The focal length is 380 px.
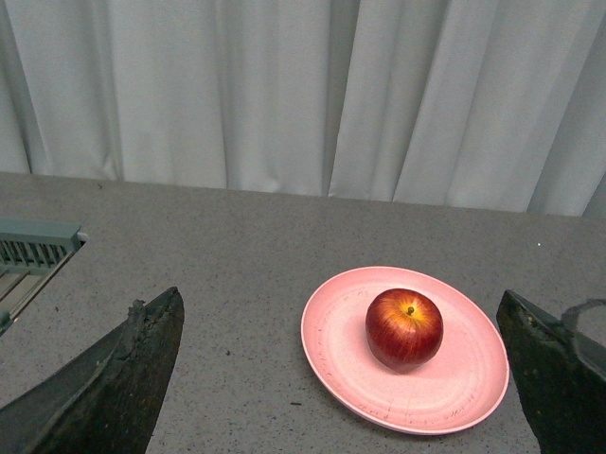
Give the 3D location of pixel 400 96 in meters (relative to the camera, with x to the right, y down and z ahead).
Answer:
(0.164, -0.229, 0.630)

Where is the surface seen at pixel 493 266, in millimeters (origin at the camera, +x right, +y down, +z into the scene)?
(299, 52, 587)

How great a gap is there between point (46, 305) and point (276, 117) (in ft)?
1.447

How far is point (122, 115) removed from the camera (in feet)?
2.180

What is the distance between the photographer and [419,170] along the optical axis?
68.8 centimetres

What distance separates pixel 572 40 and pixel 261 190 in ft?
1.831

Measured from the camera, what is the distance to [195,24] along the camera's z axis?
58.0 cm

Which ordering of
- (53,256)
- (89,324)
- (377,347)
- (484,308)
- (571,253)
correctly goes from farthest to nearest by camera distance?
1. (571,253)
2. (53,256)
3. (484,308)
4. (89,324)
5. (377,347)

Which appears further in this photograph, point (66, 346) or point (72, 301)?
point (72, 301)

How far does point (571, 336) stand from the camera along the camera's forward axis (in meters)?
0.079

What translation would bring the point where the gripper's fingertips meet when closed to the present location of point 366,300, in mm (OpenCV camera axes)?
(73, 68, 384)

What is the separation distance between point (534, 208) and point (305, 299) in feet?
1.802

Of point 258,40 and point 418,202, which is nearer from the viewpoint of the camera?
point 258,40

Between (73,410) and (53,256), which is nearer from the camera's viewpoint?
(73,410)

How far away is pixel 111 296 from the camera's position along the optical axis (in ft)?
1.574

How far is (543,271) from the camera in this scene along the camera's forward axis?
583 mm

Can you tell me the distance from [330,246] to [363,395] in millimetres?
263

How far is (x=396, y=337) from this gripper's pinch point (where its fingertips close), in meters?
0.291

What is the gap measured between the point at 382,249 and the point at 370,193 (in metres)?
0.167

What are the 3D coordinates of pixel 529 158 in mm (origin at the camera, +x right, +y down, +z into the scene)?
(411, -135, 678)

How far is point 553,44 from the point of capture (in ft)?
1.890

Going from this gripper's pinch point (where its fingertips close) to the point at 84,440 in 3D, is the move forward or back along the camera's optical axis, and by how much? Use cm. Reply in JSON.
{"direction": "back", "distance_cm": 4.0}

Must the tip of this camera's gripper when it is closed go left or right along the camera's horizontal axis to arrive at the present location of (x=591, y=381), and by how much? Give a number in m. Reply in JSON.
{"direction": "right", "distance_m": 0.044}

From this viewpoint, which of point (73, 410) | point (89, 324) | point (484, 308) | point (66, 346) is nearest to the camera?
point (73, 410)

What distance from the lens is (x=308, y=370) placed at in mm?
403

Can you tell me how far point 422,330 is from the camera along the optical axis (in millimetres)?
368

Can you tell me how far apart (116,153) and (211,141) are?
0.637ft
